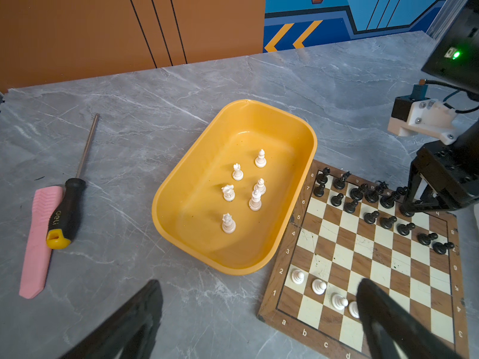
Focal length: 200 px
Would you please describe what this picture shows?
A grey marbled surface holds a chessboard with dark and white pieces, a yellow tray with more white pieces in it, a screwdriver and a long pink object, with gripper parts visible at the bottom edge and other robotic equipment at the right.
The yellow tray at (155, 214): still ahead of the fingertips after they advance 200 millimeters in the direction they face?
no
How far are the pincers' tips from the black-handled screwdriver at (64, 214)? Roughly is fine.
320 millimeters
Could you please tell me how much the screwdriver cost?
Sorry, the photo can't show that.
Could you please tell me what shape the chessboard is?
The chessboard is square.
